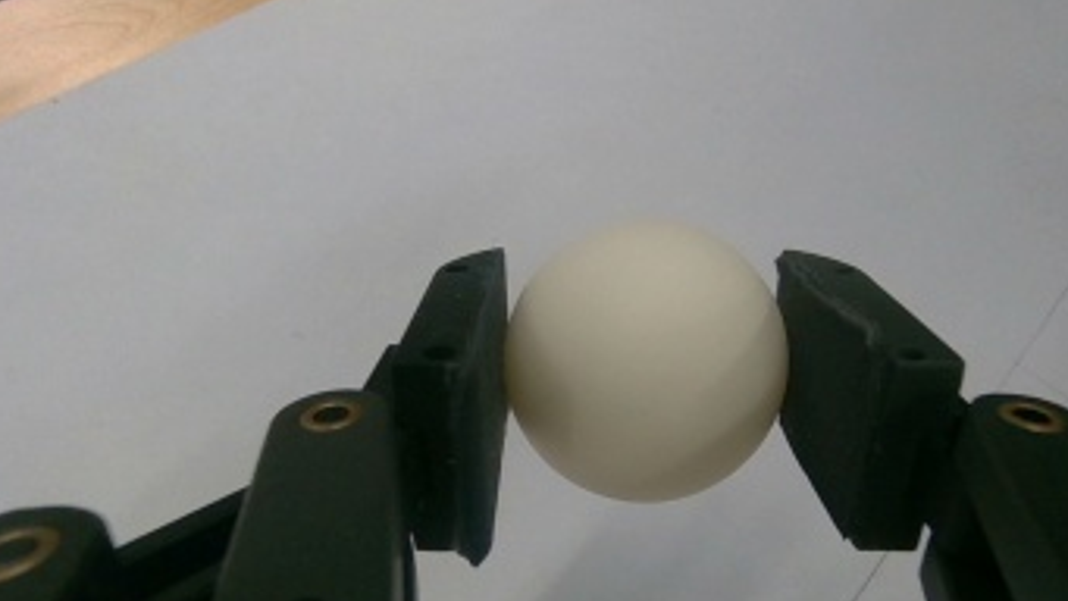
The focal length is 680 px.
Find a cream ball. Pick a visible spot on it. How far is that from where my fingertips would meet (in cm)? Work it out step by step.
Where the fingertips would meet: pixel (627, 337), depth ≈ 10.8 cm
Cream ball: pixel (646, 361), depth ≈ 9.1 cm
Forward = object depth - fingertip depth = 9.1 - 10.8 = -1.7 cm
Right of the fingertips ≈ 0.2 cm
Down from the fingertips ≈ 0.4 cm
Total distance = √(forward² + right² + down²) = √((-1.7)² + 0.2² + 0.4²) = 1.8 cm
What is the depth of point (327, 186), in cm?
22.6
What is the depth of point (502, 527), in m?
0.174
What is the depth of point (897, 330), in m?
0.086
